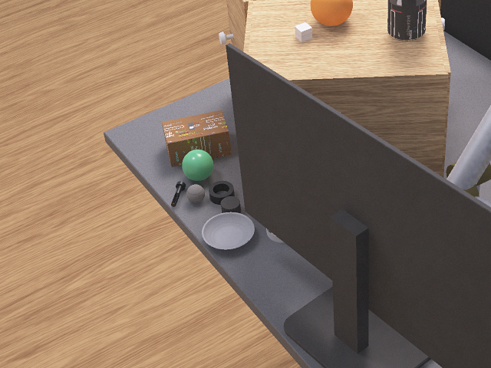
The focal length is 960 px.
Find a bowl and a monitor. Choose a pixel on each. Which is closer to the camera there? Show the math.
Bowl: pixel (228, 231), depth ≈ 180.5 cm
Monitor: pixel (363, 231), depth ≈ 138.5 cm
Compare the depths: 138.5 < 180.5
Answer: monitor
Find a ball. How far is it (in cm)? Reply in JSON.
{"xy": [196, 193], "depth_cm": 185.3}
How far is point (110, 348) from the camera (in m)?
2.827
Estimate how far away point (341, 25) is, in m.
1.719
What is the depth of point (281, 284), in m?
1.698
